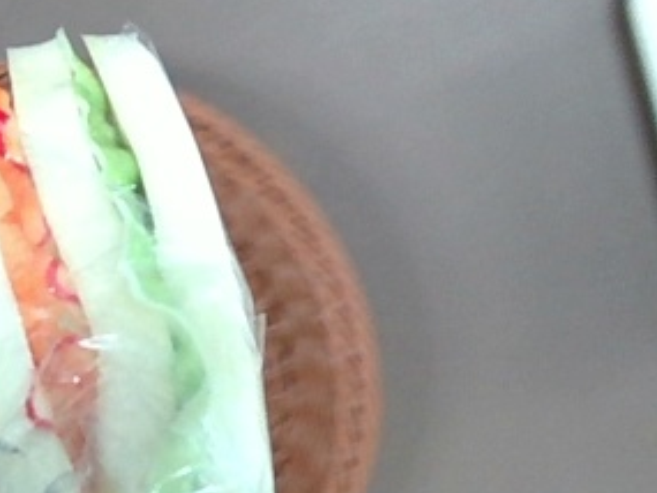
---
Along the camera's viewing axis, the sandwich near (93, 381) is twelve centimetres out.
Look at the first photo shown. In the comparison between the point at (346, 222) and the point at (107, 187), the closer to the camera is the point at (107, 187).
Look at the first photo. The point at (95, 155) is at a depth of thirteen centimetres.
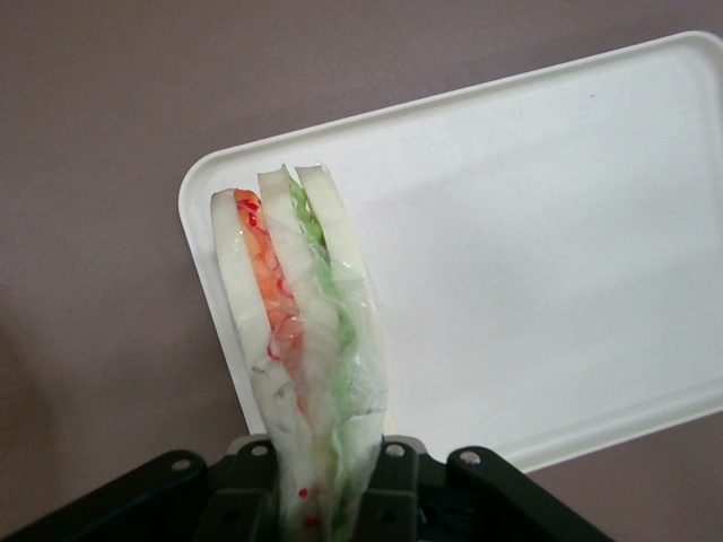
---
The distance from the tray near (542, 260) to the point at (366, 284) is twenty-two centimetres.
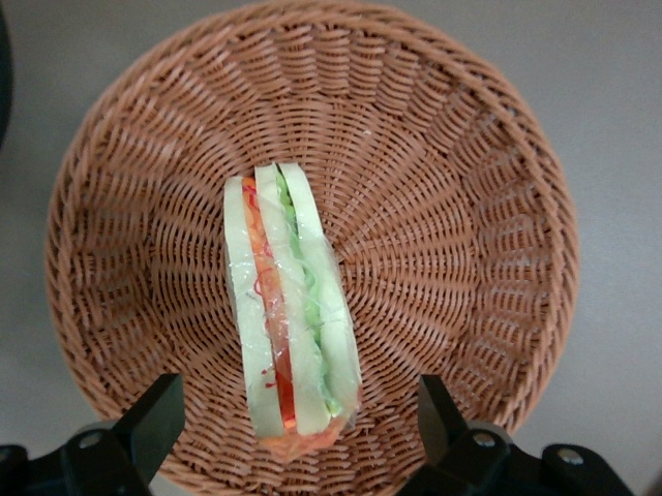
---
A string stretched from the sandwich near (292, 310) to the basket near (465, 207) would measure fourteen centimetres.
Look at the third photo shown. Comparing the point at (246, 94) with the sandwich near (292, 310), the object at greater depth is the point at (246, 94).
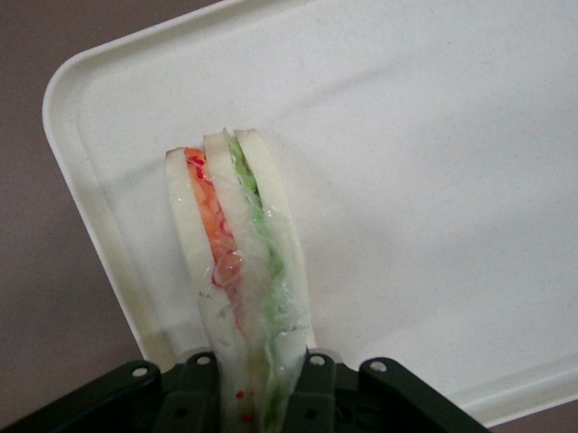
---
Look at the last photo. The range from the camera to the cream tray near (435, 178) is twenty centimetres.
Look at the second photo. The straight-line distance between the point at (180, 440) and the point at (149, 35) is twenty-six centimetres.
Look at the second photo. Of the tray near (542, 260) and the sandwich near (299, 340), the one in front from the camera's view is the sandwich.
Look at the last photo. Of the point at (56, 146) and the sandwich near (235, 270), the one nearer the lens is the sandwich near (235, 270).
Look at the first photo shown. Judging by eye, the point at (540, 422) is forty-six centimetres from the camera.
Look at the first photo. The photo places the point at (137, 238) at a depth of thirteen centimetres.
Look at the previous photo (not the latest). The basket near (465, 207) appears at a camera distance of twenty-six centimetres.
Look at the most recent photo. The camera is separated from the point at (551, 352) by twenty-one centimetres.
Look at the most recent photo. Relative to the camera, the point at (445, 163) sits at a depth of twenty centimetres.
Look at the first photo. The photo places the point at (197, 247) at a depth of thirteen centimetres.
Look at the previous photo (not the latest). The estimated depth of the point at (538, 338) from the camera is twenty-two centimetres.
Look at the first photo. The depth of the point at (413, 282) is forty-four centimetres.
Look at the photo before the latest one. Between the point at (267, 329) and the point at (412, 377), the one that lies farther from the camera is the point at (412, 377).
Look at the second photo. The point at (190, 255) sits twenty-nine centimetres from the camera.
